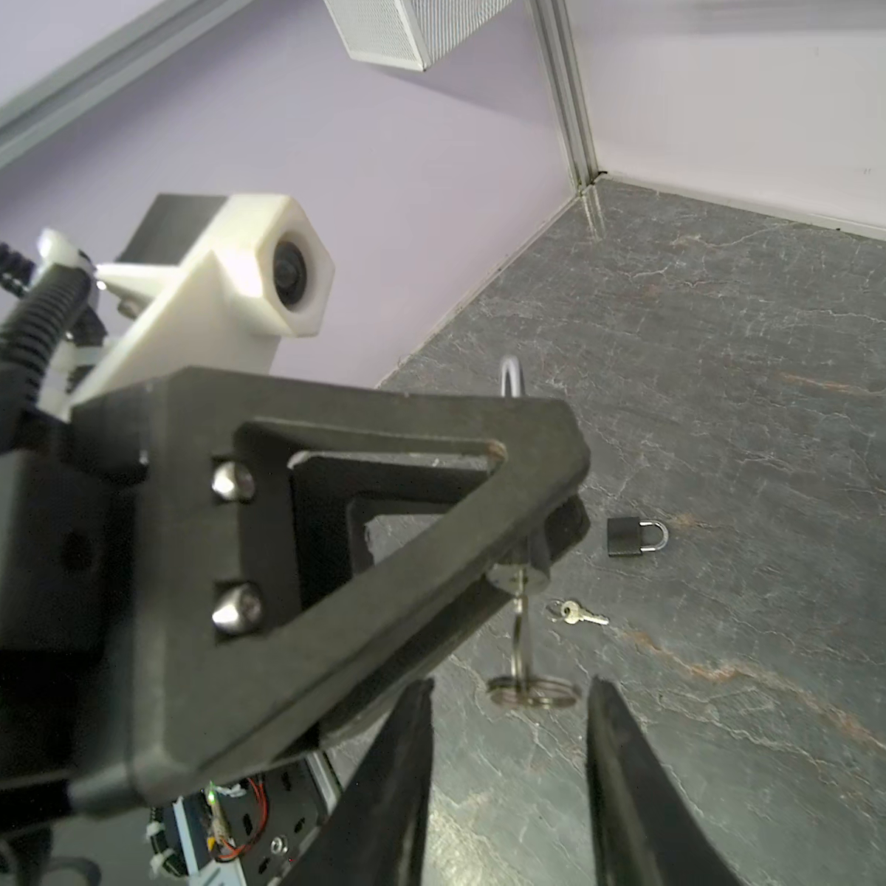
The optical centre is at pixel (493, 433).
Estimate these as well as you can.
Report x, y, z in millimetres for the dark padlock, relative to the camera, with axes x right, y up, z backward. [103, -82, -433]
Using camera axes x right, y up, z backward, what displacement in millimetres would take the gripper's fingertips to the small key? [58, -96, -321]
